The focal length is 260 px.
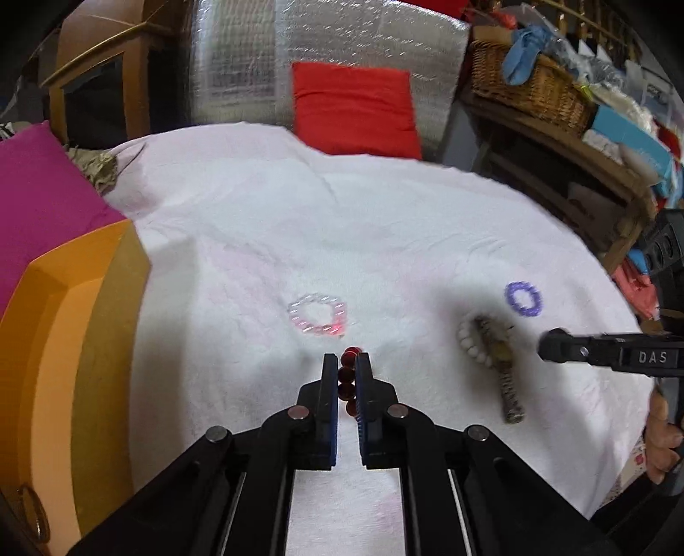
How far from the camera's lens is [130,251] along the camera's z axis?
0.187m

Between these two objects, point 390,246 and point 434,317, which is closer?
point 434,317

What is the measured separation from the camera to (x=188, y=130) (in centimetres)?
44.0

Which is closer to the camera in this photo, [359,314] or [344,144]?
[359,314]

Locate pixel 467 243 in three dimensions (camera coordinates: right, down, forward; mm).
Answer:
(171, -68, 322)

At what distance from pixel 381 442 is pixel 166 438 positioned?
0.507ft

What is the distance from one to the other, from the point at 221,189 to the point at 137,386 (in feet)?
1.167

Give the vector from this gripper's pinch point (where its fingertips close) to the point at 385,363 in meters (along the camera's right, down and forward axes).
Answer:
(0.035, 0.020, 0.068)

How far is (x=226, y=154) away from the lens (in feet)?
1.356

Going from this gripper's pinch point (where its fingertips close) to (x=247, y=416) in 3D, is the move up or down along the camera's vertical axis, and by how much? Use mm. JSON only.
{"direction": "down", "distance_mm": 47}

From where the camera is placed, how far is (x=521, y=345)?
0.214m

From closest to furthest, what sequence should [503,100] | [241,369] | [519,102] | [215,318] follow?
1. [241,369]
2. [215,318]
3. [519,102]
4. [503,100]

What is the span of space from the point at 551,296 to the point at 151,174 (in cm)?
69.4

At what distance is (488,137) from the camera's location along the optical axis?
890 millimetres

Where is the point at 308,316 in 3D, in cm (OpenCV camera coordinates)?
(-2.8, 2.0, 22.3)

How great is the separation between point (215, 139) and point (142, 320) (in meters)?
0.418

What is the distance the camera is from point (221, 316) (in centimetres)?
20.6

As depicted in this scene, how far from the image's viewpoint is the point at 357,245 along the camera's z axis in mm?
291

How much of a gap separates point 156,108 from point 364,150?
68.7cm

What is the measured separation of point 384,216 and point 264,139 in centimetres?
31.1

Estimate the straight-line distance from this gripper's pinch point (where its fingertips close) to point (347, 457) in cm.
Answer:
7.0

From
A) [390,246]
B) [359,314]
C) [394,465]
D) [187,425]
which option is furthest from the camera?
[390,246]

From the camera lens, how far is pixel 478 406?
17.2 cm

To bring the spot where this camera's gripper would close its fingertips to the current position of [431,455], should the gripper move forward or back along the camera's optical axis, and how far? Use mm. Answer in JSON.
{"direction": "back", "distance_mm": 71}

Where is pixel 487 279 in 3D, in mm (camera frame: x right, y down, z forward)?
(172, -17, 275)

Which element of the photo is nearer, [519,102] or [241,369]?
[241,369]

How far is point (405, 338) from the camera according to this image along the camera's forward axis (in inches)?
8.50
